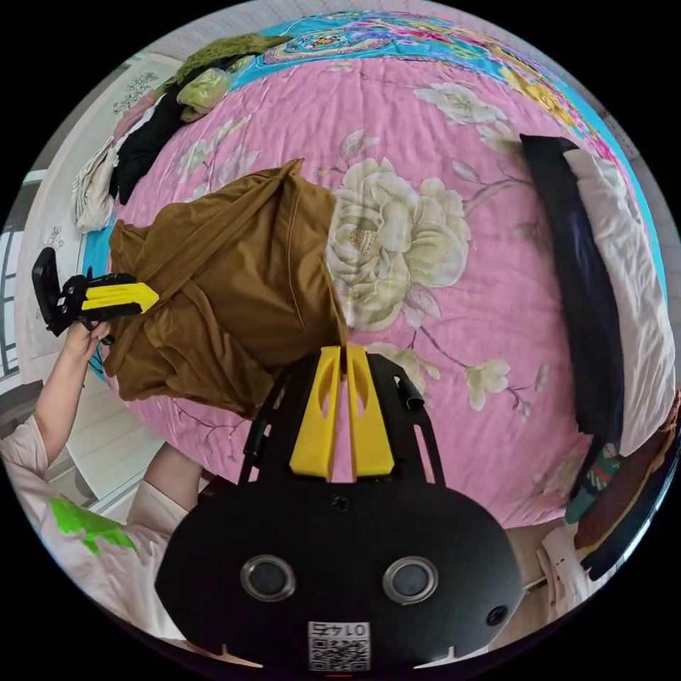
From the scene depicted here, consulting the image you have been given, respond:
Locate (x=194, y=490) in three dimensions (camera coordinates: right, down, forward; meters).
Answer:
(-0.520, 0.509, 0.489)

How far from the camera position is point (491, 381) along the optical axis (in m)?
0.186

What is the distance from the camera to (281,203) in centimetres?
19.5

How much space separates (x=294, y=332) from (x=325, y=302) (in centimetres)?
5.2

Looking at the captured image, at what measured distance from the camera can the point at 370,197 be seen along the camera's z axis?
185 mm

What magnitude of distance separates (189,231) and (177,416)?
0.354 meters

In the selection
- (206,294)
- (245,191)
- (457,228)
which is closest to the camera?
(457,228)

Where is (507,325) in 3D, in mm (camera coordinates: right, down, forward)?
(188, -26, 176)

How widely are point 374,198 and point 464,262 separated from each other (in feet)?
0.395

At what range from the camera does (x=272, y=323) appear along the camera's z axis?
0.237 m

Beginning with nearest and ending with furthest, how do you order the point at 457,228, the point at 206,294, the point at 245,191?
the point at 457,228
the point at 245,191
the point at 206,294

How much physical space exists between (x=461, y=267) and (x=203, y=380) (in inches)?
14.44

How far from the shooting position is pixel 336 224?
0.204 metres

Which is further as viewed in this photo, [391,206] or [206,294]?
[206,294]

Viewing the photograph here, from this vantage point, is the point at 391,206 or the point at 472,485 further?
the point at 472,485

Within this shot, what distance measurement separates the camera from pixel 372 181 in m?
0.179

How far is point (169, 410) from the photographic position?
0.326m

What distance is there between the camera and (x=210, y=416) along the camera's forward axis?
291 mm

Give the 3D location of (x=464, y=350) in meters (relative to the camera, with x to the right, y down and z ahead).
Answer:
(0.134, 0.003, 0.190)

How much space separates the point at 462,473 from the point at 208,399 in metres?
0.384

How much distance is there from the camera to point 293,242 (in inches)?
7.95

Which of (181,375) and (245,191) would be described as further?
(181,375)

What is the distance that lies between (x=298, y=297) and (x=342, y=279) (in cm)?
5.4
